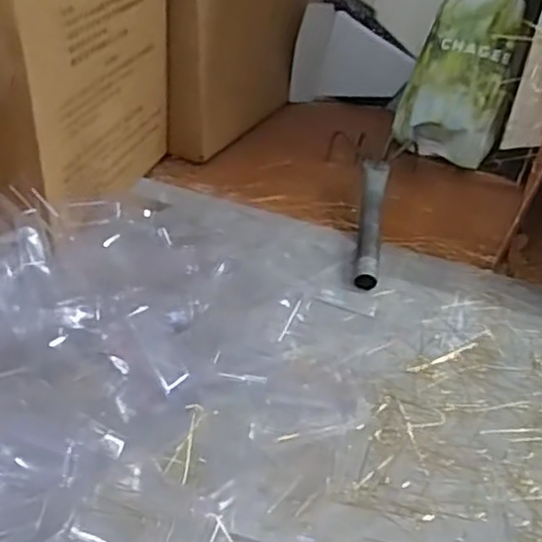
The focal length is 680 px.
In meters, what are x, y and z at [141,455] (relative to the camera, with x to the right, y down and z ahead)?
(-0.096, 0.137, 0.493)

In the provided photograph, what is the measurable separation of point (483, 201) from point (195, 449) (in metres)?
0.580

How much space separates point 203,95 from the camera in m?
0.860

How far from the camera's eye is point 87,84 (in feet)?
2.217

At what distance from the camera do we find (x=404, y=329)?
658 mm

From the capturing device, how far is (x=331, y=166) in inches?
37.35

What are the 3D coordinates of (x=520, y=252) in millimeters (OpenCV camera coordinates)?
(285, -20, 787)

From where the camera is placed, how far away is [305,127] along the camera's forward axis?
1041mm

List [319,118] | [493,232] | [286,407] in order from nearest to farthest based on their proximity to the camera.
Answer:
[286,407], [493,232], [319,118]

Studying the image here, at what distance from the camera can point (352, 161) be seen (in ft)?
3.114

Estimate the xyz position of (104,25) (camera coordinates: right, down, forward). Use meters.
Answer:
(-0.164, -0.241, 0.677)

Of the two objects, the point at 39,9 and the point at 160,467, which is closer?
the point at 160,467

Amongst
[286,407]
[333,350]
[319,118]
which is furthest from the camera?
[319,118]

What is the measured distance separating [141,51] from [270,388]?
435mm

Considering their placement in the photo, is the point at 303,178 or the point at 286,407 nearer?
the point at 286,407

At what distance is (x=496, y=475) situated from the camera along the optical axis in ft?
1.730

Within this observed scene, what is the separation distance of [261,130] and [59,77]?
1.407ft

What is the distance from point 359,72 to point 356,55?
0.028 meters

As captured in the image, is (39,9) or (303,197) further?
(303,197)

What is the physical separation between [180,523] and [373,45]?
0.842 meters

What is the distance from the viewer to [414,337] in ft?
2.131

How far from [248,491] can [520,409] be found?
253 millimetres

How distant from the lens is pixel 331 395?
56.7 cm
